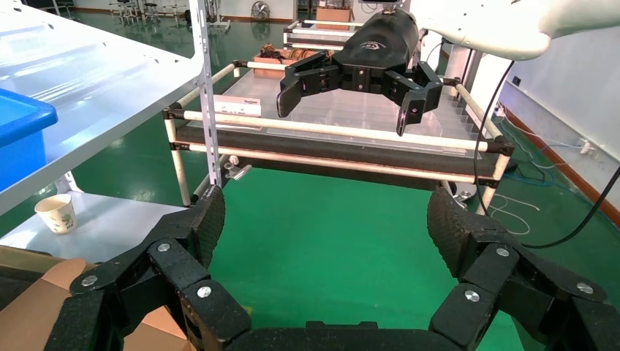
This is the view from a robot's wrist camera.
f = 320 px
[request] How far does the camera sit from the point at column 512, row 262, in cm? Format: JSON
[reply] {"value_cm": 9.8}
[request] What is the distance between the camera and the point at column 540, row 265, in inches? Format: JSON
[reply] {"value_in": 4.0}
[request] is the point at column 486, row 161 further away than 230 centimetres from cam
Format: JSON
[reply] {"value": false}
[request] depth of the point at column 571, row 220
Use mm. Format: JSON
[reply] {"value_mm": 1962}
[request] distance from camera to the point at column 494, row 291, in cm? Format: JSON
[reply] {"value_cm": 8.6}
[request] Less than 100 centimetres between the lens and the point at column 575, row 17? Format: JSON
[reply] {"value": true}
